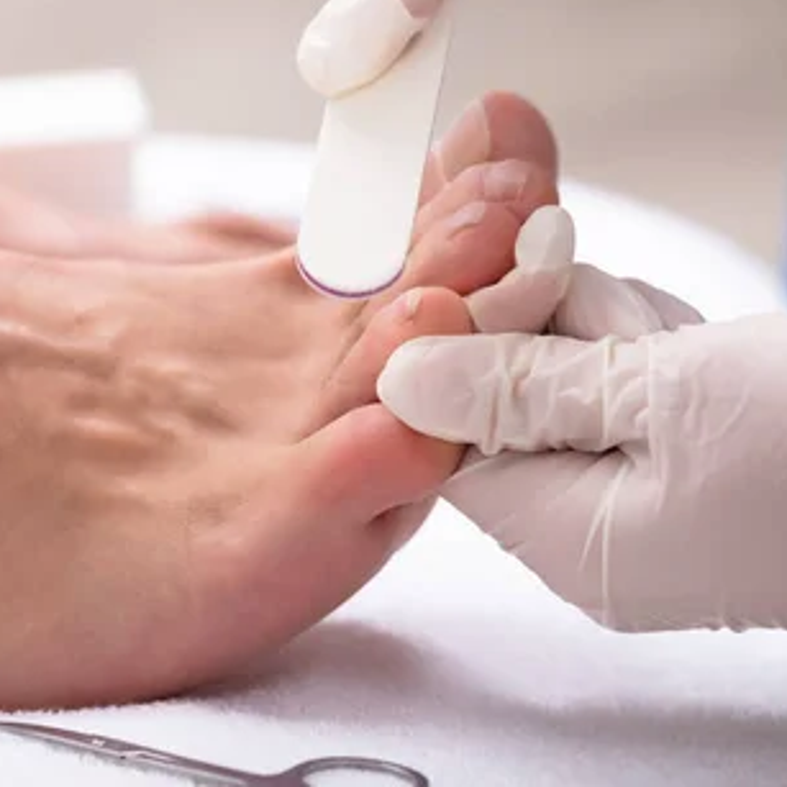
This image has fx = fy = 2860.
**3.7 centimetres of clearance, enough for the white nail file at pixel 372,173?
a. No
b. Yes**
b.

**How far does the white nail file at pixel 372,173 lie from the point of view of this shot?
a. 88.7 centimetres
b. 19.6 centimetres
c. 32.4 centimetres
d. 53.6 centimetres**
d.

